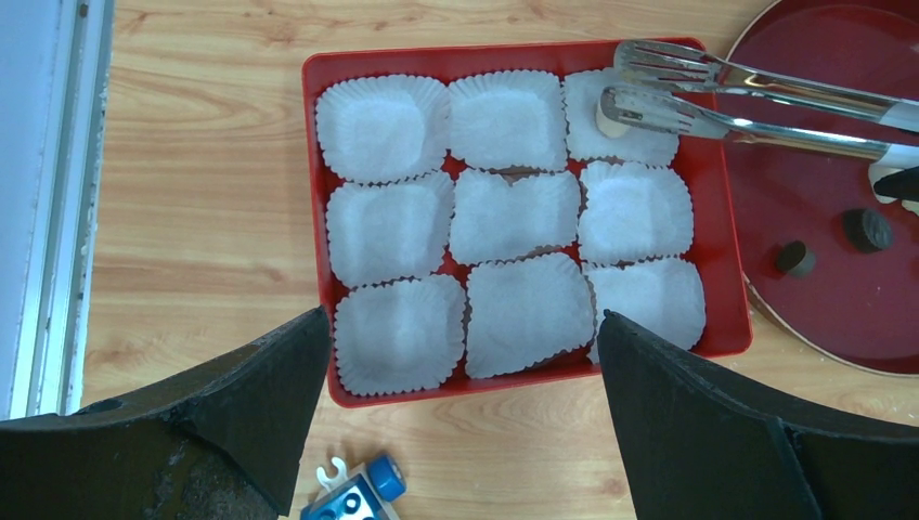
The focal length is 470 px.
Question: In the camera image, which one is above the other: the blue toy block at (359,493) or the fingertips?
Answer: In the camera image, the fingertips are above the blue toy block at (359,493).

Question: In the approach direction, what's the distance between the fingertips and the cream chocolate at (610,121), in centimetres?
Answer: Roughly 19.5 cm ahead of the tips.

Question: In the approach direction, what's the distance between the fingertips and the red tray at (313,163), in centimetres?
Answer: Roughly 14.2 cm ahead of the tips.

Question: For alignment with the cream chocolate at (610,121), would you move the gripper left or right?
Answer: Right, as far as I can tell.

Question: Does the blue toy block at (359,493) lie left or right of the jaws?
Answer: My answer: left.

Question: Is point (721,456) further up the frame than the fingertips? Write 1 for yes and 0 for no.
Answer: 0.

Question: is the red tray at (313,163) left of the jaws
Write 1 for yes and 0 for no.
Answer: 1

